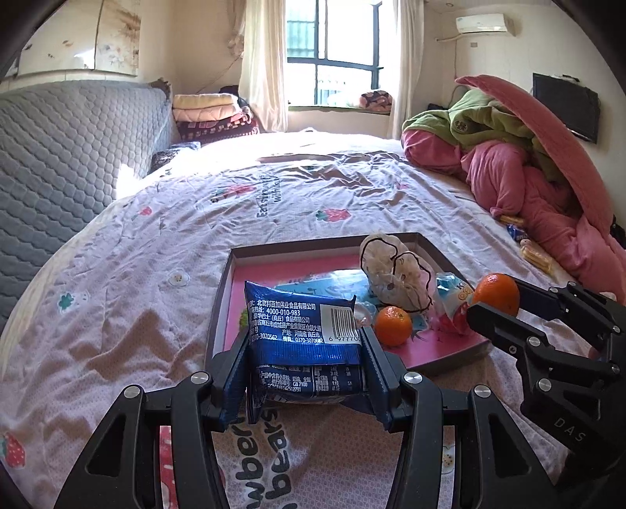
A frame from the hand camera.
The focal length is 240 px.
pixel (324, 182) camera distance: 63cm
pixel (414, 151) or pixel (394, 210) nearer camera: Pixel (394, 210)
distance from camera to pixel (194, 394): 6cm
